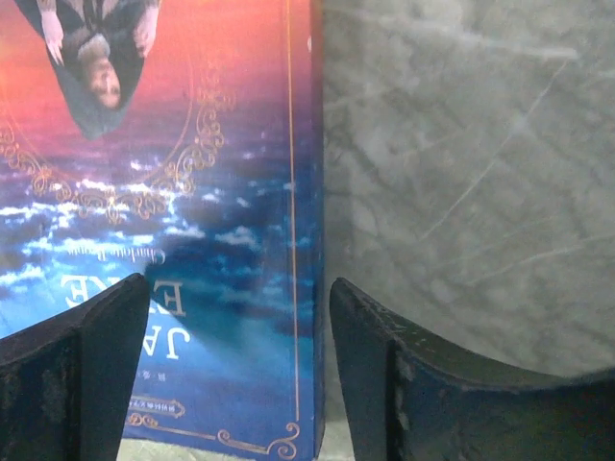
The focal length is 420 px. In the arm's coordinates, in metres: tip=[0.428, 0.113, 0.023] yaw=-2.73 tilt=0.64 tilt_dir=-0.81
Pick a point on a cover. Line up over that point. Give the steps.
Cover: pixel (111, 119)
Spot straight below the gripper: (239, 281)
Offset right in the picture ≈ -0.038 m
Offset up in the picture ≈ 0.056 m
Picture right, in the arm's axes = (cos(yaw), sin(yaw)) = (cos(-2.73), sin(-2.73)) = (-0.916, -0.400)
Picture up, in the arm's axes = (-sin(yaw), cos(yaw)) = (0.400, -0.916)
Move = offset right × picture right + offset up × picture up = -0.038 × (-0.916, -0.400) + 0.056 × (0.400, -0.916) = (0.057, -0.036) m
Goal = tip + move = (0.428, 0.113) + (0.057, -0.036) = (0.485, 0.077) m
Distance to move = √(0.057² + (-0.036)²) = 0.067 m
Already lined up (within 0.02 m)? 0.067 ≥ 0.02, so no
